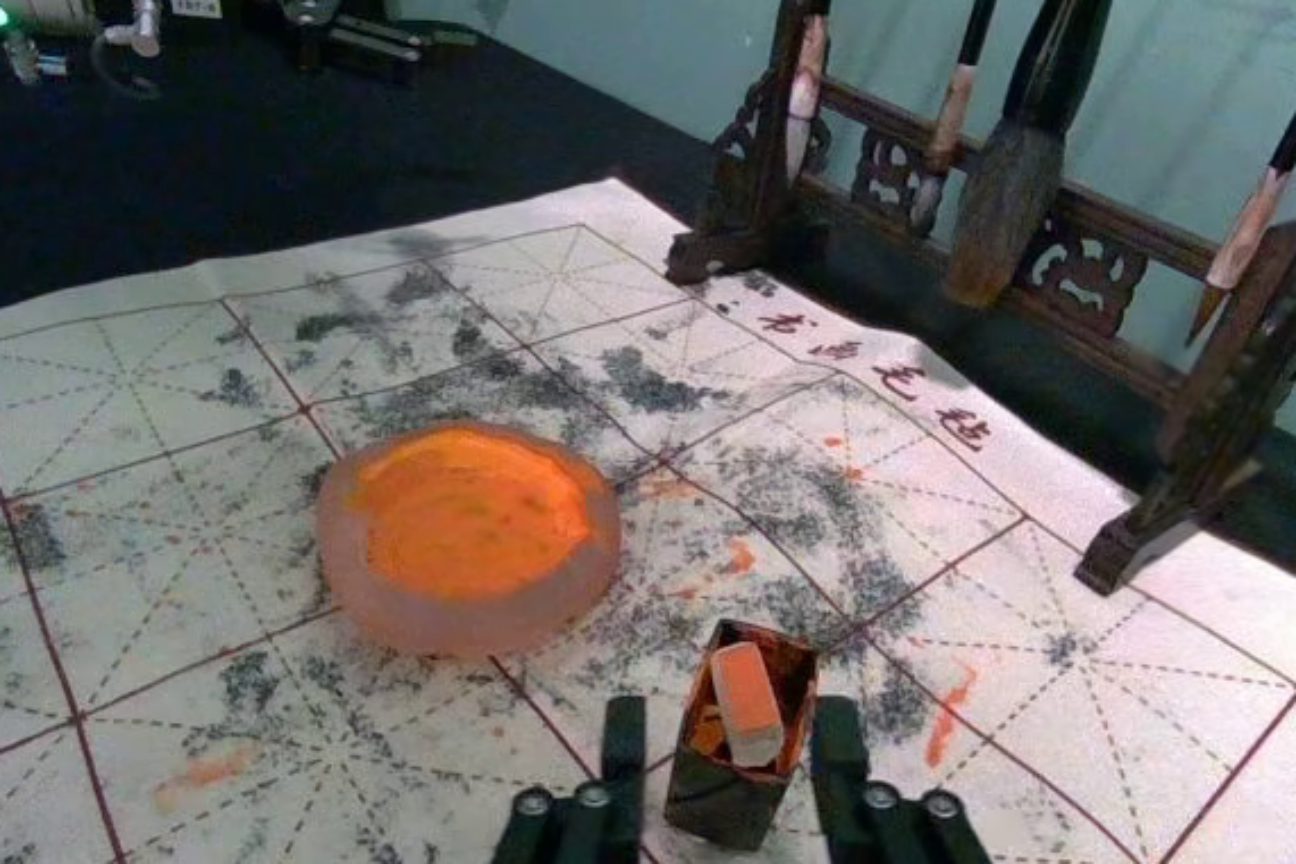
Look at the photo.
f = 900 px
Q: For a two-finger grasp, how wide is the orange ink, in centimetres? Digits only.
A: 6.9
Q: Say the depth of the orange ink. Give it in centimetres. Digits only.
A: 29.2
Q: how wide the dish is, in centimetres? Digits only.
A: 9.2
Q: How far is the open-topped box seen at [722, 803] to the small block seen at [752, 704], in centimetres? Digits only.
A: 3.0
